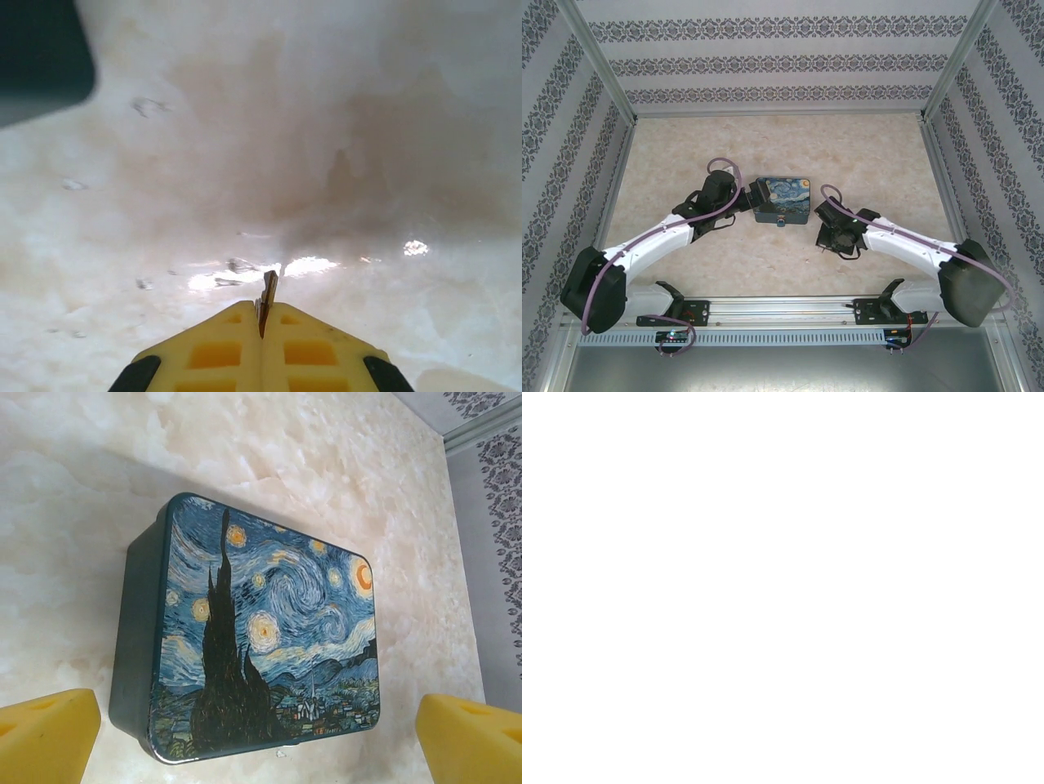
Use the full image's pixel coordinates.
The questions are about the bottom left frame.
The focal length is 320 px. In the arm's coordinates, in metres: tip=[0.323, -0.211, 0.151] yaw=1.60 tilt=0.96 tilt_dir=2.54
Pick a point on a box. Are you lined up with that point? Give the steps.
Box: pixel (261, 629)
Where the gripper would land if lowered straight down: (166, 697)
Offset right in the picture: about 0.051 m
Offset up in the picture: about 0.035 m
Picture right, in the arm's axes = (cos(yaw), sin(yaw)) = (cos(1.60), sin(1.60)) = (-0.029, 1.000)
Picture up, in the arm's axes = (-sin(yaw), cos(yaw)) = (-1.000, -0.029)
Move = offset right * picture right + offset up * picture up = 0.051 * (-0.029, 1.000) + 0.035 * (-1.000, -0.029) = (-0.036, 0.050) m
Target = tip + move = (0.323, -0.211) + (-0.036, 0.050) = (0.287, -0.161) m
Length of the move = sqrt((-0.036)^2 + 0.050^2) = 0.062 m
Lined up (within 0.02 m)? 0.062 >= 0.02, so no
